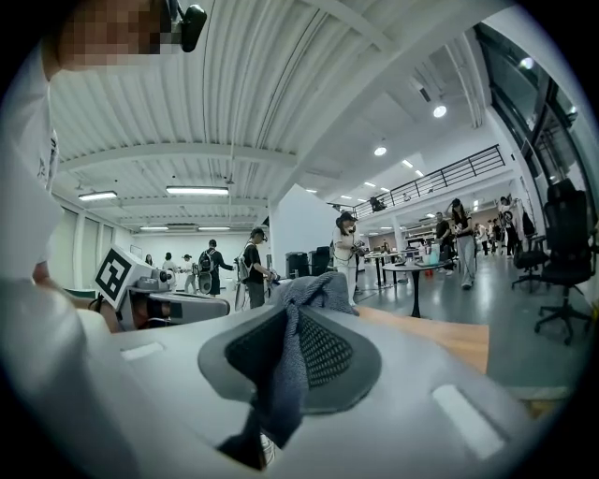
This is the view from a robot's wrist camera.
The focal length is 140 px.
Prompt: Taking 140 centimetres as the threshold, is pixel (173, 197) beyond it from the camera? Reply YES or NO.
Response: YES.

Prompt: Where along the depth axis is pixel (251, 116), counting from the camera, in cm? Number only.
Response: 136.2

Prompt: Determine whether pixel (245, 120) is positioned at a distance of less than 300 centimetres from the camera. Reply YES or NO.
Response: YES.

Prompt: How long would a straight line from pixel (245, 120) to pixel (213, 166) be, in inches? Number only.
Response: 45.3

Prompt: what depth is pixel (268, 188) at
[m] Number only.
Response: 3.291

